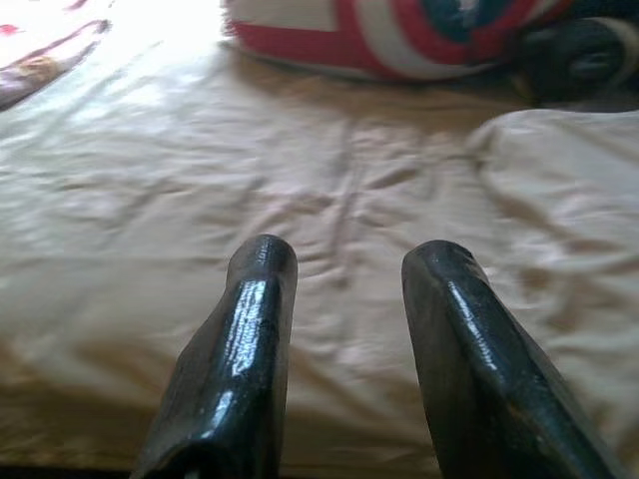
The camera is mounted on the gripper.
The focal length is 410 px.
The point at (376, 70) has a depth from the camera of 81.0 centimeters.
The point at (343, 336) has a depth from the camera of 42.1 centimeters.
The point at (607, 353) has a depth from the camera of 34.5 centimeters.
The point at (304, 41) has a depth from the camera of 79.3 centimeters.
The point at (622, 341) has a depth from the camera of 34.0 centimeters.
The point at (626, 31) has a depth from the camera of 70.8 centimeters.
